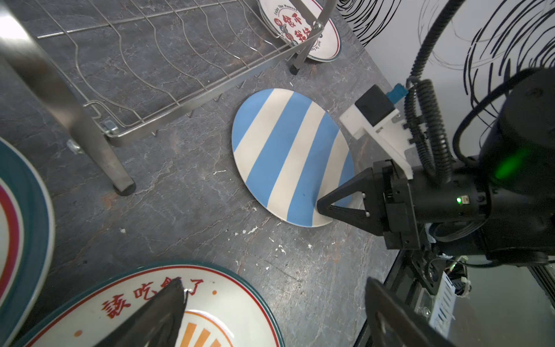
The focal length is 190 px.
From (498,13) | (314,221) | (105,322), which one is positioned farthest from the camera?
(498,13)

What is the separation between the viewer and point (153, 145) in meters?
0.204

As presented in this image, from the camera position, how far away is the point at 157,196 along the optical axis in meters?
0.190

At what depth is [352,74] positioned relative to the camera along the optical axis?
0.446m

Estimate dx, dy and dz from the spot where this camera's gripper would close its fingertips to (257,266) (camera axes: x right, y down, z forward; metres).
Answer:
(-0.018, 0.041, 0.116)

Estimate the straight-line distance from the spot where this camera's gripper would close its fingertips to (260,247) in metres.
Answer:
0.128

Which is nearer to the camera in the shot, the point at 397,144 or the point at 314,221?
the point at 397,144

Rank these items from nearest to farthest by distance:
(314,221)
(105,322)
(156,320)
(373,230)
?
(156,320), (105,322), (373,230), (314,221)

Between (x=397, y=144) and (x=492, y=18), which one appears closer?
(x=397, y=144)

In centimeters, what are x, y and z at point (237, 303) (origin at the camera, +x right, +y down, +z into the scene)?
(-3.4, 10.7, 17.4)

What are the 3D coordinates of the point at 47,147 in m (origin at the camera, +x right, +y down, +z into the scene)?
(-0.194, -0.023, 0.165)

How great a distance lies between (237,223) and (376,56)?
61.6 cm

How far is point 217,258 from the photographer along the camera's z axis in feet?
0.639

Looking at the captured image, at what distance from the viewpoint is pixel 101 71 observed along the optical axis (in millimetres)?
205

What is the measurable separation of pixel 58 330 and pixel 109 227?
0.066 m

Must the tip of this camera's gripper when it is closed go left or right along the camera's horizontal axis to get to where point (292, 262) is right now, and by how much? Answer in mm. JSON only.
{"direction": "right", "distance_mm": 21}

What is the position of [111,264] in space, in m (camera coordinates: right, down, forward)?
(-0.134, 0.068, 0.158)

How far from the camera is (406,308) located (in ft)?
0.235

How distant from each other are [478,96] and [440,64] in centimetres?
11.3

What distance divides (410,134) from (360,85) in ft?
1.034

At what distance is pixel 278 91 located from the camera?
30.7 centimetres

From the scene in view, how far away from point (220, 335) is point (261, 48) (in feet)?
1.227

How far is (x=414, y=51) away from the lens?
507 millimetres

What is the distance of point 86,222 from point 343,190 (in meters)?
0.247

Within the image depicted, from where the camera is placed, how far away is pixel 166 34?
257 millimetres

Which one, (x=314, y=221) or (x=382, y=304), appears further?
(x=314, y=221)

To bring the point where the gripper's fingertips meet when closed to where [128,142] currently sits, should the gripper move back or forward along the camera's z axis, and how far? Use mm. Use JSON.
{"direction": "forward", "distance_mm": 29}
